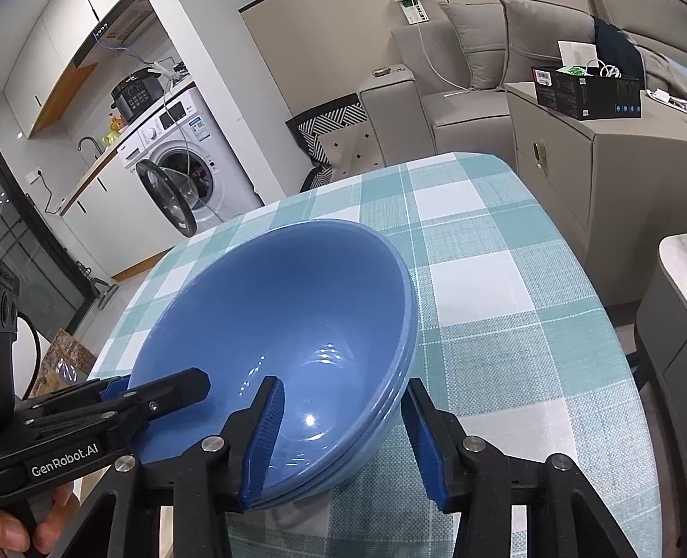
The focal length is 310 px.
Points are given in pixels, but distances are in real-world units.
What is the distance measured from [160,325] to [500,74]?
1462mm

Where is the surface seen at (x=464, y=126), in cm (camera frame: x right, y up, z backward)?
(37.8, 49.4, -83.8)

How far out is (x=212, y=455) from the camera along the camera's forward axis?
0.067 metres

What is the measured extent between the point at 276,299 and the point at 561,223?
58.2 centimetres

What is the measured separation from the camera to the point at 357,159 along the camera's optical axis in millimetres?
1762

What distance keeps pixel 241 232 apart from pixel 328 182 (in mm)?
1323

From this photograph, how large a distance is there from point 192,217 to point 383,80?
3.133 ft

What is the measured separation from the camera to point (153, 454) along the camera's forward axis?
115 millimetres

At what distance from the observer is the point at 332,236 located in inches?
7.36

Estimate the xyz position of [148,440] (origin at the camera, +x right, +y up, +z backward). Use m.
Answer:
(-0.104, -0.082, -0.122)

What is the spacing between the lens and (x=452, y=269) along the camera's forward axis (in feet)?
0.854

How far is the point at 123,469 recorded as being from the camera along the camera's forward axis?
0.054 metres

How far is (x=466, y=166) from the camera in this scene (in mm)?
391

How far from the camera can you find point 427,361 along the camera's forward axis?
20.5cm

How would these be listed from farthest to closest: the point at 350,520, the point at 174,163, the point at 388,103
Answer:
1. the point at 174,163
2. the point at 388,103
3. the point at 350,520

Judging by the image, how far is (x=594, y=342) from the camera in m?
0.156

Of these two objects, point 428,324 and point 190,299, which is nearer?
point 190,299

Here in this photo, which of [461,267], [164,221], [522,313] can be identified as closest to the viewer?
[522,313]

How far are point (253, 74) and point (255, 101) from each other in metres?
0.193

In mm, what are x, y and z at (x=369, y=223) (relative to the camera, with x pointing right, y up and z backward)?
(32, 67, -366)

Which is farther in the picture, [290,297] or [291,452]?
[290,297]

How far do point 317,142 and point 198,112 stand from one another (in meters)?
0.772

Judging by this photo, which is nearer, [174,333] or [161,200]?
[174,333]
